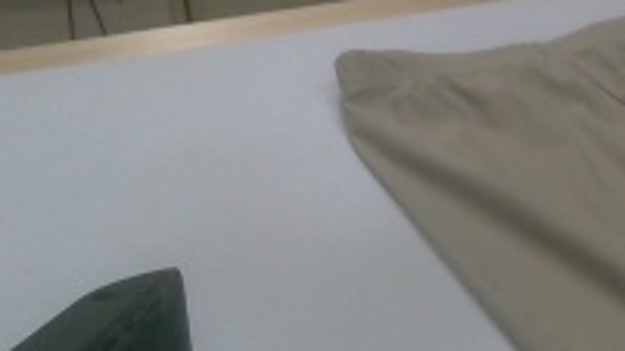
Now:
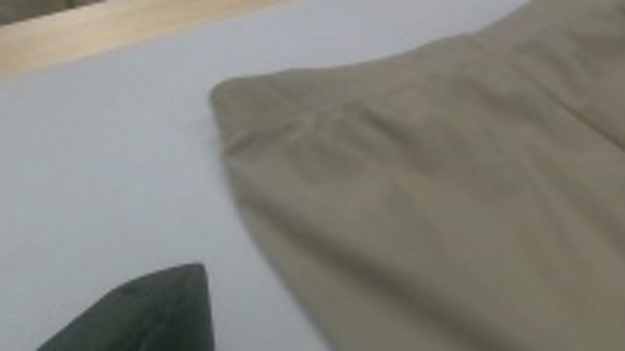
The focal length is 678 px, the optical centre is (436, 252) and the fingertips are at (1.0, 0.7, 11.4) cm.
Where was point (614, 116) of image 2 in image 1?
out of view
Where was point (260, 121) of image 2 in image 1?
[371, 80]
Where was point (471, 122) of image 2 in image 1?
[533, 97]
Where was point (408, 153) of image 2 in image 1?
[481, 112]
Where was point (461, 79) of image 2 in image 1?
[529, 69]
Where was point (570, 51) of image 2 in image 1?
[620, 58]
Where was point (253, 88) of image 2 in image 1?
[369, 58]
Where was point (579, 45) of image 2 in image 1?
out of view
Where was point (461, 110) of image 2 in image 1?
[526, 89]
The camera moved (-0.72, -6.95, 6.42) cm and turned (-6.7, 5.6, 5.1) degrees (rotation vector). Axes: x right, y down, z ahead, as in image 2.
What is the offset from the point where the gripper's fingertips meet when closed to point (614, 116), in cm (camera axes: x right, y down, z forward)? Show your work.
Same point in image 1: out of view, so can't triangulate
Estimated depth: about 28.8 cm
Right of the camera = (x - centre x) * depth / focal length = (614 - 436) * 28.8 / 678 = 7.6 cm
Down from the camera = (y - centre y) * depth / focal length = (116 - 252) * 28.8 / 678 = -5.8 cm
Offset = (right, down, depth) - fingertips = (7.6, -5.8, 28.8) - (1.0, 0.7, 11.4) = (6.6, -6.5, 17.4) cm
Between the fingers? no
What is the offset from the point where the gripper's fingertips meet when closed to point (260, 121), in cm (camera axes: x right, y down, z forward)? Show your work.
Same point in image 1: (371, 80)
Lens distortion: small
Without the rotation = (371, 80) rotated by (6.7, -5.6, -5.1) degrees = (280, -1)
Disparity in y = -1 - 121 = -122 px
Pixels from centre = -1 - 252 = -253 px
Depth = (focal length * move down - pixels from centre * move ahead) / disparity = (678 * (-6.95) - (-253) * 6.42) / (-122) = (-4712.1 - (-1624.26)) / (-122) = -3087.84 / (-122) = 25.3 cm
Right of the camera = (x - centre x) * depth / focal length = (260 - 436) * 25.3 / 678 = -6.6 cm
Down from the camera = (y - centre y) * depth / focal length = (121 - 252) * 25.3 / 678 = -4.9 cm
Offset = (right, down, depth) - fingertips = (-6.6, -4.9, 25.3) - (1.0, 0.7, 11.4) = (-7.6, -5.6, 13.9) cm
Between the fingers? no
